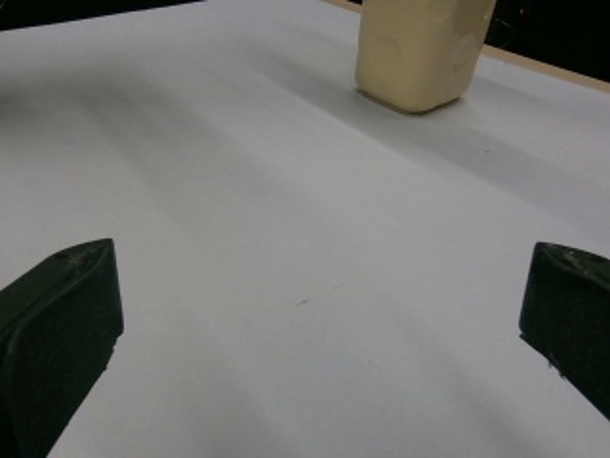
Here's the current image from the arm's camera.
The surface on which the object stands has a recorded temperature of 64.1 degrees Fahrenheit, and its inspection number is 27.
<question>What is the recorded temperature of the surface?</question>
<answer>The recorded temperature of the surface is 64.1 degrees Fahrenheit.</answer>
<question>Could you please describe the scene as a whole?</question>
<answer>A pale, nearly bare surface fills most of the view, marked by soft shadows and a few small specks. A cream or yellowish object with rounded corners stands towards the upper right, with its top out of view. Two dark gripper fingers enter from the left and right edges, and the background beyond the surface is dark.</answer>
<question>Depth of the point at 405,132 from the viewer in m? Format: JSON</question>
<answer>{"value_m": 0.329}</answer>
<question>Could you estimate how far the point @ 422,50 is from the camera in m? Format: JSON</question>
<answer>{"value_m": 0.312}</answer>
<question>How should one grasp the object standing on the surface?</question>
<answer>Gently, by its opposite sides.</answer>
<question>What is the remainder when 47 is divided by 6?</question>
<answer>The remainder is 5.</answer>
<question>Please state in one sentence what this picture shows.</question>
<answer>The picture shows a mostly empty white surface with a cream-coloured object near the top and two dark gripper fingers at the sides.</answer>
